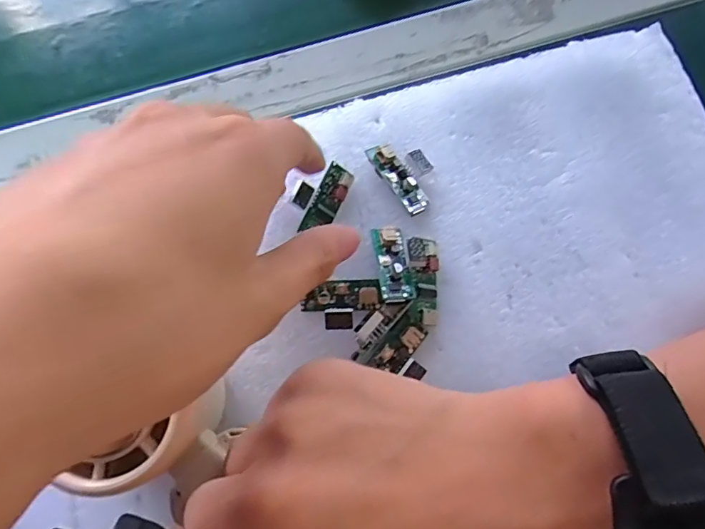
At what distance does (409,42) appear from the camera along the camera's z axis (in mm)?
289

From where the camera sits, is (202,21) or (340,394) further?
(202,21)

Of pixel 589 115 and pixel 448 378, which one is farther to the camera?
pixel 589 115

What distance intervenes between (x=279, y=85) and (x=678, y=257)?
0.757 ft

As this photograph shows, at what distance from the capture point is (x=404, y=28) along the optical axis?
0.292 meters

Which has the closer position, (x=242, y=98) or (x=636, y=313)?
(x=636, y=313)

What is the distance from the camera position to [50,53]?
0.320 meters

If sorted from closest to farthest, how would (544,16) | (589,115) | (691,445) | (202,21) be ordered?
1. (691,445)
2. (589,115)
3. (544,16)
4. (202,21)

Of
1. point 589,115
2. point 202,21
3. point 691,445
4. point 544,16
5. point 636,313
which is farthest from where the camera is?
point 202,21

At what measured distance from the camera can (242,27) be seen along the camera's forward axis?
0.311 metres

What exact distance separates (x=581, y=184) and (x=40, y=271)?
220 millimetres

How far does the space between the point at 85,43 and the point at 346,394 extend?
0.290 metres

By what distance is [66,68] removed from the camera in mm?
317

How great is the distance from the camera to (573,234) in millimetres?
229

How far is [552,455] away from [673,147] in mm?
172

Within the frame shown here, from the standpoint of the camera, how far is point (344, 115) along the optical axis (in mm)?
251

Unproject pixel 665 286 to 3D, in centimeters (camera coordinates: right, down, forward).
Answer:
(14.4, 1.0, 21.9)

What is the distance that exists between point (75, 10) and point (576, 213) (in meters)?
0.322

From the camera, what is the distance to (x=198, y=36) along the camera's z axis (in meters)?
0.313

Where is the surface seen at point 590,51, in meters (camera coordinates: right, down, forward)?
(0.123, -0.110, 0.248)

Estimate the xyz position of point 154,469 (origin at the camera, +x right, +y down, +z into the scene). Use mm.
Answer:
(-67, 69, 174)

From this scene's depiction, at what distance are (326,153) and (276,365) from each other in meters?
0.104

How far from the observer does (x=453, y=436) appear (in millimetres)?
154
